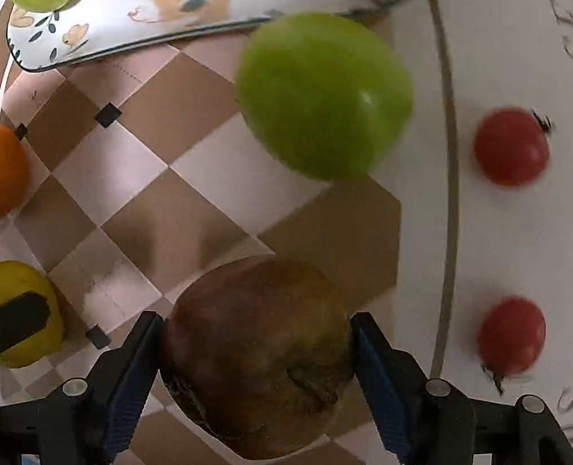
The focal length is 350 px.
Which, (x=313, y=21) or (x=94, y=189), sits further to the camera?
(x=94, y=189)

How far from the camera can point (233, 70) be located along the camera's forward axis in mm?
147

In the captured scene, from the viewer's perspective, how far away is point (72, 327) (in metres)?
0.165

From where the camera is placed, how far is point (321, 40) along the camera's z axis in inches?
3.56

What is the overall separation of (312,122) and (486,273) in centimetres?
9.5

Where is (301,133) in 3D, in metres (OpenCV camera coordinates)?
(0.005, -0.028, 0.097)

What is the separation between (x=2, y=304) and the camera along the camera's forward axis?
110 mm

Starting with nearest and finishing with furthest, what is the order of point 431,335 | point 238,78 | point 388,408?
point 388,408 < point 238,78 < point 431,335

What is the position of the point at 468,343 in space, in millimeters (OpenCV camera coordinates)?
(78, 47, 128)

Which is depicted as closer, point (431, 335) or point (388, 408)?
point (388, 408)

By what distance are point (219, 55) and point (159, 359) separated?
0.440 ft

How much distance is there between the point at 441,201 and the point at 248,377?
3.92 inches

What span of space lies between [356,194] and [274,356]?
3.03 inches

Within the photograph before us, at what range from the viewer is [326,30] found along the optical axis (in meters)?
0.091

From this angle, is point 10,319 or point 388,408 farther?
point 10,319

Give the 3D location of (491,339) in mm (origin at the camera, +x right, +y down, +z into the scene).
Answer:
(78, 40, 111)

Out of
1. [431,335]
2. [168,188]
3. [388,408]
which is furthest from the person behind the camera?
[168,188]

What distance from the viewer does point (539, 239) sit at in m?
0.122

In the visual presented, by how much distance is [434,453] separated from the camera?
0.052 metres

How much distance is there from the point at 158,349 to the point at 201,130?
97 millimetres

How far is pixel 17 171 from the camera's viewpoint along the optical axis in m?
0.155

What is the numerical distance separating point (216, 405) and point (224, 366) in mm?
12

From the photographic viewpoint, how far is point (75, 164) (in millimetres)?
164
